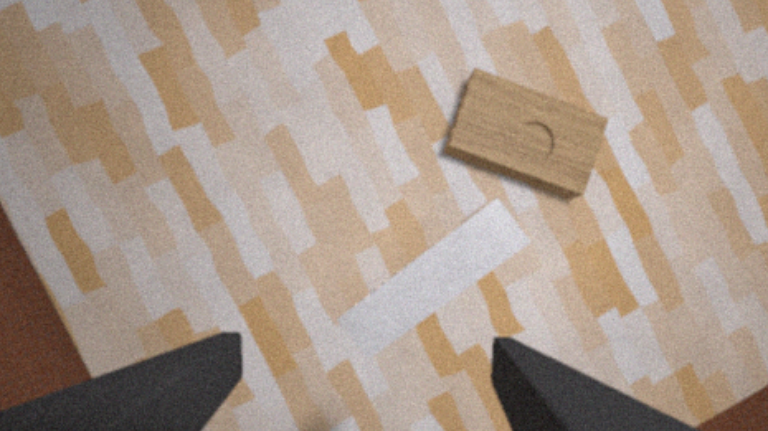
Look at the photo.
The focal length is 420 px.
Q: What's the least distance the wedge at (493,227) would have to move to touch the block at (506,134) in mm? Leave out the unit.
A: 31
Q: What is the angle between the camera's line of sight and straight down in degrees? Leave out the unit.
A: 7
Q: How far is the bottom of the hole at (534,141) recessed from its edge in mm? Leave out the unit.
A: 5
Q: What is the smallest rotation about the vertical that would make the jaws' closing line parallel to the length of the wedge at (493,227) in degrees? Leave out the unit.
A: 39
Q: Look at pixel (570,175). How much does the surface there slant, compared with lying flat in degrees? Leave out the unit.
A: 0
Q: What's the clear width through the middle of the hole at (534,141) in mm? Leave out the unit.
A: 33
